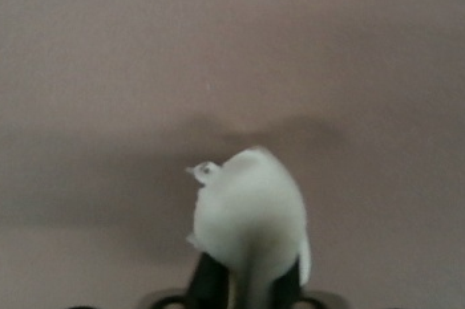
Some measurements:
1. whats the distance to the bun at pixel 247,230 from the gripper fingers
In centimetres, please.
Estimated at 3.5 cm.
